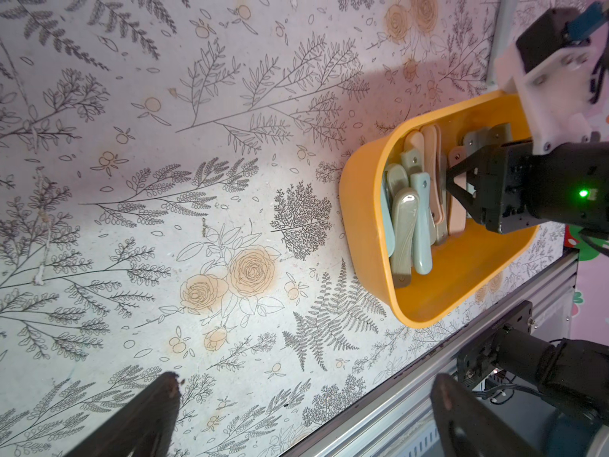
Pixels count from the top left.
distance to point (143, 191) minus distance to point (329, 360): -8.9 cm
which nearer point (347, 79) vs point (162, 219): Point (162, 219)
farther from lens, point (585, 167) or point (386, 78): Point (386, 78)
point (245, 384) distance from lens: 22.2 cm
